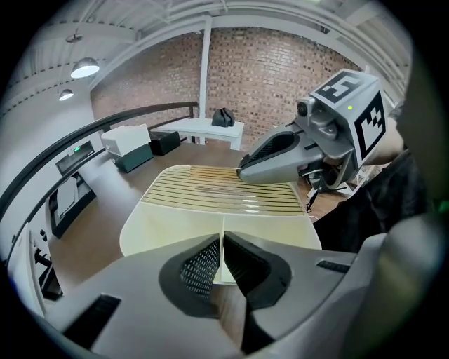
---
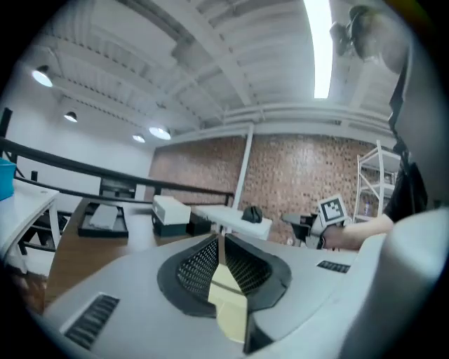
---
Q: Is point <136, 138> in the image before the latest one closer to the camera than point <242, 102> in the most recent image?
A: yes
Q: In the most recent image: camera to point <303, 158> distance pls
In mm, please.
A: 1636 mm
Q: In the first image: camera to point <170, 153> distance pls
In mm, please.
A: 488 mm
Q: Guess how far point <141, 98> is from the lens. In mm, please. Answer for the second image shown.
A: 2243 mm
